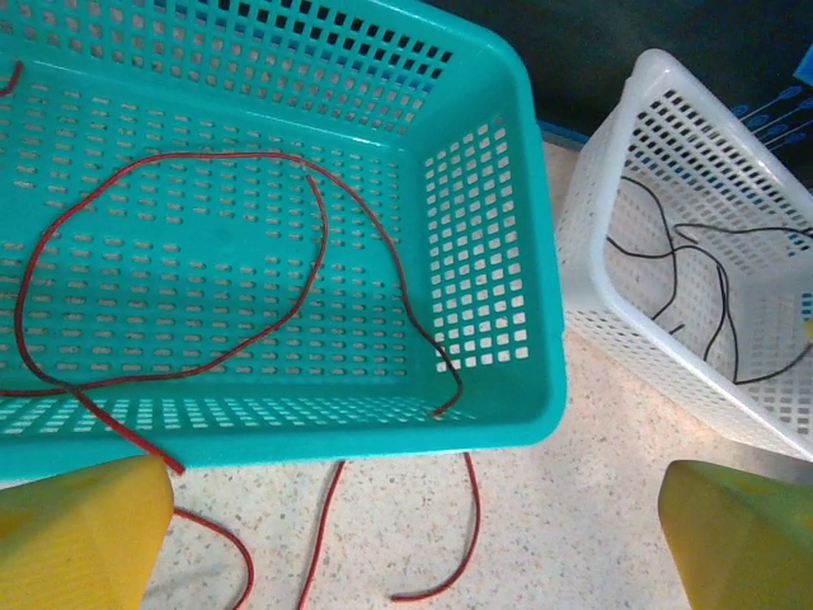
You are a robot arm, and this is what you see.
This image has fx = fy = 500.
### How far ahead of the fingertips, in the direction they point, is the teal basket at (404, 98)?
31.4 cm

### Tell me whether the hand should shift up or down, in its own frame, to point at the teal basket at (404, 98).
up

